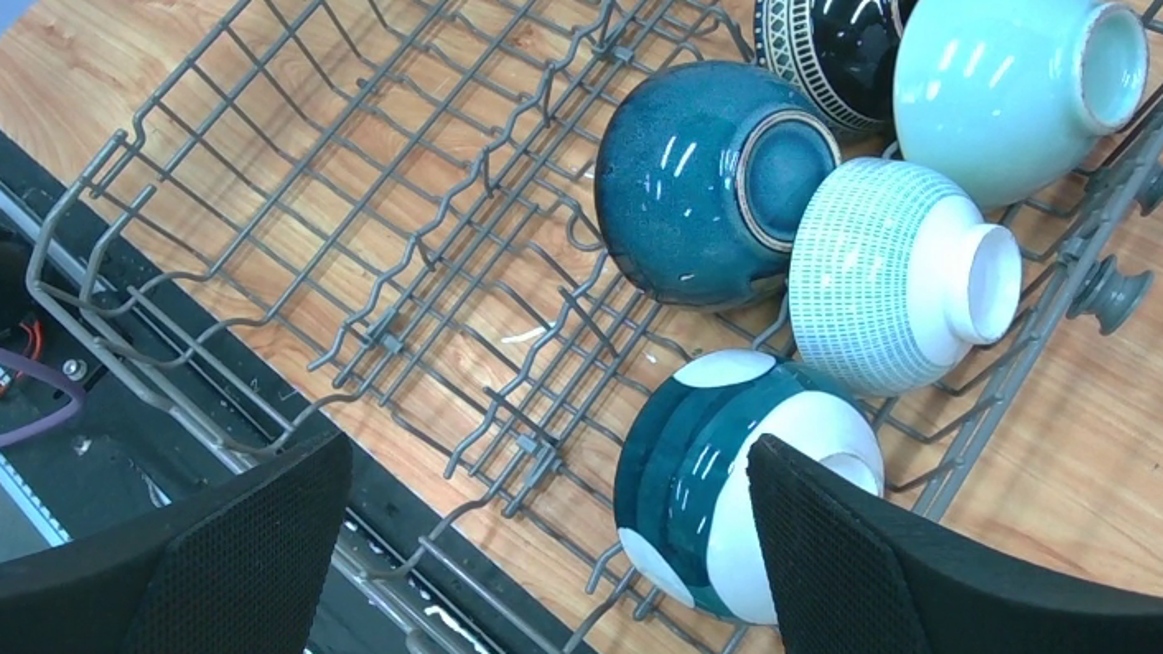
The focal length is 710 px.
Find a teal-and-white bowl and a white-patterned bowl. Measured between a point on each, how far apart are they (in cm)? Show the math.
Teal-and-white bowl: pixel (714, 475), depth ~ 25.5 cm
White-patterned bowl: pixel (888, 275), depth ~ 28.0 cm
Difference in the image plane ~ 10.5 cm
Depth difference = 28.0 - 25.5 = 2.5 cm
Distance = sqrt(difference in the image plane**2 + depth difference**2) = sqrt(10.5**2 + 2.5**2) = 10.8 cm
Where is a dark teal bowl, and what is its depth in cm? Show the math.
Location: (692, 178)
Opposite edges: (653, 299), (758, 68)
Span in pixels = sqrt((758 - 653)**2 + (299 - 68)**2) = 254 px
Actual span ~ 11.3 cm
Depth = focal length * actual span / span in pixels = 710 * 11.3 / 254 = 31.6 cm
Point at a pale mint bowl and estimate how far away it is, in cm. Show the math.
Location: (1004, 79)
Opposite edges: (910, 13), (1100, 137)
Span in pixels = sqrt((1100 - 910)**2 + (137 - 13)**2) = 227 px
Actual span ~ 9.8 cm
Depth = focal length * actual span / span in pixels = 710 * 9.8 / 227 = 30.7 cm
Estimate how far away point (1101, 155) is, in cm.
37.0
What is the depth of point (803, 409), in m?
0.262
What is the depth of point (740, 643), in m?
0.336
